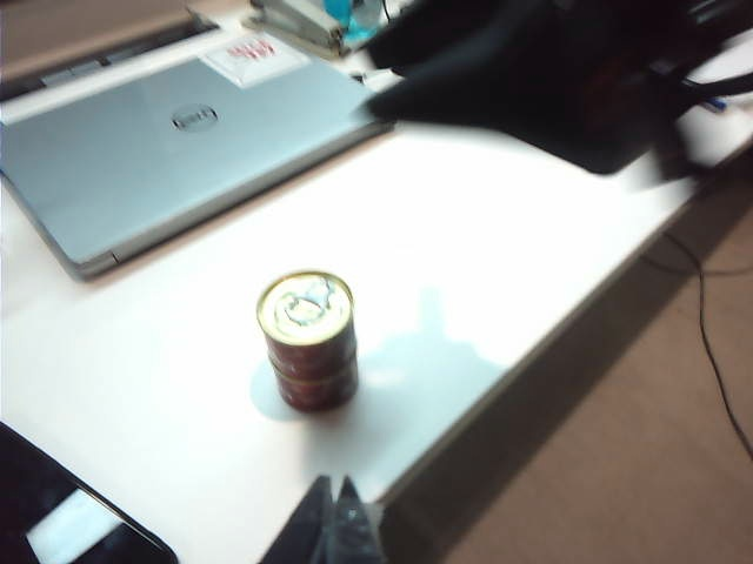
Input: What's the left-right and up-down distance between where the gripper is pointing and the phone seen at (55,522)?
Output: Move the gripper 162 millimeters left and 162 millimeters down.
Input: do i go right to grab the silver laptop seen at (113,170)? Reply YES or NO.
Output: NO.
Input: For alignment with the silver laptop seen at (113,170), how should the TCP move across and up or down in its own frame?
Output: Aligning the claw with the silver laptop seen at (113,170) in the tool frame takes 224 millimeters left and 57 millimeters down.
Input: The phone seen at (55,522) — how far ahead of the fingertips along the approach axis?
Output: About 115 millimeters along the axis.
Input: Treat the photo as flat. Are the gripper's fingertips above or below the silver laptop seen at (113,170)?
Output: In the photo, the gripper's fingertips are below the silver laptop seen at (113,170).
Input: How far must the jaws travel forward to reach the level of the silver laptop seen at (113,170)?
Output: 374 millimeters more.
